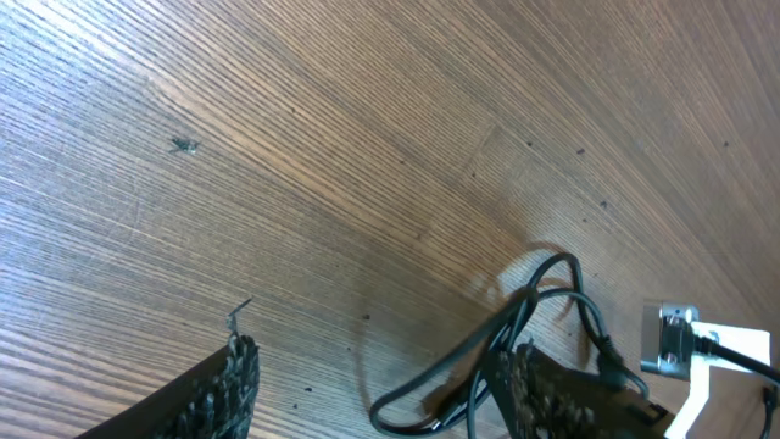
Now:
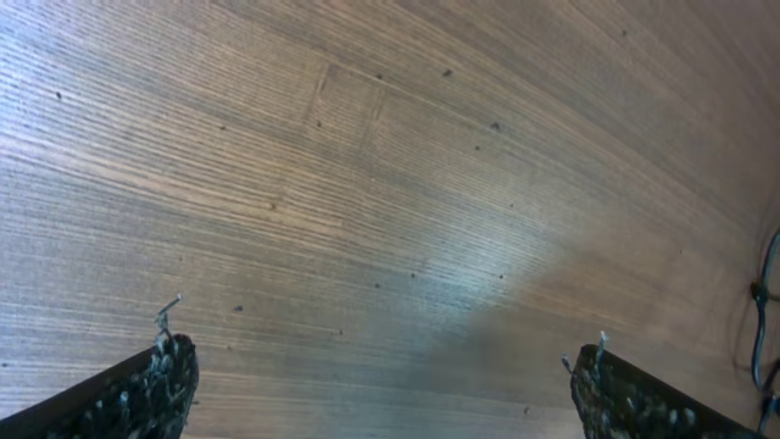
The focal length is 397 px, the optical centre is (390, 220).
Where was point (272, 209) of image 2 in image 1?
[417, 238]
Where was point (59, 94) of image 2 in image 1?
[293, 109]
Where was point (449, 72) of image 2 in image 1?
[582, 151]
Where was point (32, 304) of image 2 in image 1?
[219, 278]
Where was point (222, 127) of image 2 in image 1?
[402, 161]
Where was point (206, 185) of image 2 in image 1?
[375, 208]
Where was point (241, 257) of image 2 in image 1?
[382, 274]
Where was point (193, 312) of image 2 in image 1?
[331, 313]
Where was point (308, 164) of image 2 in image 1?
[456, 206]
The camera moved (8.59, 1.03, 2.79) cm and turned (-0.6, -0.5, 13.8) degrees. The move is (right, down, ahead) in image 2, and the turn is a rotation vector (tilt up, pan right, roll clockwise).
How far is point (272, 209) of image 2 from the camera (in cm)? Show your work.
Same point in image 1: (417, 238)
Lens distortion: small
With the camera's turn undone = (417, 238) rotated by (0.6, 0.5, -13.8) degrees = (423, 227)
Shift in x = 423 - 272 = 151 px
Pixels from centre = 423 - 390 = 33 px
Depth = (focal length * move right - pixels from centre * move ahead) / shift = (397 * 8.59 - 33 * 2.79) / 151 = (3410.23 - 92.07) / 151 = 3318.16 / 151 = 22.0 cm
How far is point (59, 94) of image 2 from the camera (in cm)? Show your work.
Same point in image 1: (293, 109)
Lens distortion: small
With the camera's turn undone = (293, 109) rotated by (0.6, 0.5, -13.8) degrees = (272, 131)
Shift in x = 272 - 59 = 213 px
Pixels from centre = 272 - 390 = -118 px
Depth = (focal length * move right - pixels from centre * move ahead) / shift = (397 * 8.59 - (-118) * 2.79) / 213 = (3410.23 - (-329.22)) / 213 = 3739.45 / 213 = 17.6 cm
